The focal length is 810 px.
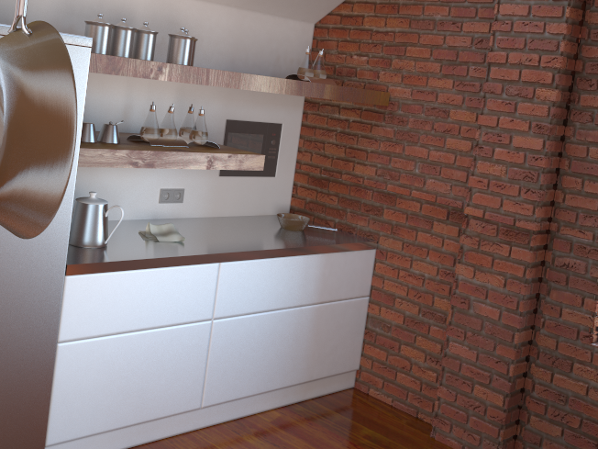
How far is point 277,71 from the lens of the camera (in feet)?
15.7

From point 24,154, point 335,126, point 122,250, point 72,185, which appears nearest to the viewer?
point 24,154

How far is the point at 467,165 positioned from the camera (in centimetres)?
422

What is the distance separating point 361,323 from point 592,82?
72.8 inches

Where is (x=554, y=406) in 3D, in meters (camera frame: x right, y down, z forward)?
(1.20, 0.85, 3.98)

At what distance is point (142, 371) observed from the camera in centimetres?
362

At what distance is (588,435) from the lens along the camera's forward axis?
388cm

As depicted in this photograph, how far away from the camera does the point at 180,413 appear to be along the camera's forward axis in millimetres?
3845

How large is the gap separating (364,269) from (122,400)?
162 cm

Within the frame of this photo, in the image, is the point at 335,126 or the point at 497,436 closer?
the point at 497,436

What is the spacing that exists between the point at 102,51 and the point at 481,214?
6.49 ft

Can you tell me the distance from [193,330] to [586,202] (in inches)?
75.2

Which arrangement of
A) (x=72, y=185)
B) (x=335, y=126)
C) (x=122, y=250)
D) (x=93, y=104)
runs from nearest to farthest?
(x=72, y=185) < (x=122, y=250) < (x=93, y=104) < (x=335, y=126)

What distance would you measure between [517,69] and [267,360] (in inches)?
75.0

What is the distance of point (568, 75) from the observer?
3.77m

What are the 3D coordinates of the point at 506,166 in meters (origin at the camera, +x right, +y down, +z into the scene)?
(1.00, -0.28, 3.93)

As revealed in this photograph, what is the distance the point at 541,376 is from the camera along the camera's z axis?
4006mm

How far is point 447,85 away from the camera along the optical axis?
14.1 feet

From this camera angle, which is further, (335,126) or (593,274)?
(335,126)

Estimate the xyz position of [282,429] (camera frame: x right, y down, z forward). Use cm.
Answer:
(-9, 100, 413)

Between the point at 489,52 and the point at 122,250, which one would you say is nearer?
the point at 122,250

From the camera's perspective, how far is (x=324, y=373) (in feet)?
14.9

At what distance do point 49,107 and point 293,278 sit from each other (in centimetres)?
337
